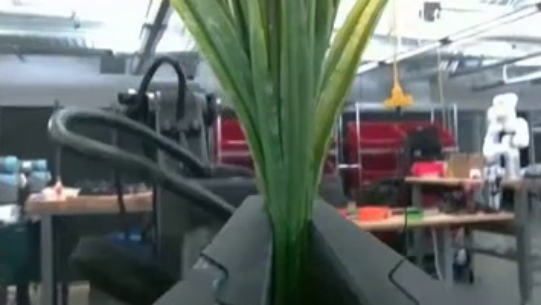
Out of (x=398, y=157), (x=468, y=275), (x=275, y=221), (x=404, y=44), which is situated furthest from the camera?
(x=404, y=44)

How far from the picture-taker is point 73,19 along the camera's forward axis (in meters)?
4.741

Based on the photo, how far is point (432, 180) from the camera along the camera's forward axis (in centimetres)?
394.6

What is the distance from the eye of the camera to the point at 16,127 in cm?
407.9

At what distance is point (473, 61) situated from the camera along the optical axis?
5408 mm

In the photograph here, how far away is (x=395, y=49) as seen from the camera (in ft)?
17.579

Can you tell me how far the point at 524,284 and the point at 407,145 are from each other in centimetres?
168.2

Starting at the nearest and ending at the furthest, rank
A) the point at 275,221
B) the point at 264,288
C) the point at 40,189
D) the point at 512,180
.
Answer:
the point at 264,288 → the point at 275,221 → the point at 40,189 → the point at 512,180

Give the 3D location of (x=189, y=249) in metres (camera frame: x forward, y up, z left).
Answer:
(0.237, -0.046, 0.039)

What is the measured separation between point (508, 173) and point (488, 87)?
2.256 meters

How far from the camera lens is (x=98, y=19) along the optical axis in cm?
479.6

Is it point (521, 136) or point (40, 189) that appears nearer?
point (40, 189)

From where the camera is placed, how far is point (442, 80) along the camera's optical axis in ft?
17.768

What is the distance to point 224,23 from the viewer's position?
0.313 ft

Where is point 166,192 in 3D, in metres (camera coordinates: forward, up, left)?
(0.242, -0.020, 0.052)

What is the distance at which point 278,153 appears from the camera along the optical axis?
0.312 feet

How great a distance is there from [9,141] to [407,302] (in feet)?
14.958

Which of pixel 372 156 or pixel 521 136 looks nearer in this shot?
pixel 521 136

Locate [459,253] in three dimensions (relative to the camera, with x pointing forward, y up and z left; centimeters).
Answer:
(438.4, -86.7, -161.3)

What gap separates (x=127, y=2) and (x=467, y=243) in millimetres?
3663

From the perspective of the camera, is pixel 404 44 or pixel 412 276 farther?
pixel 404 44
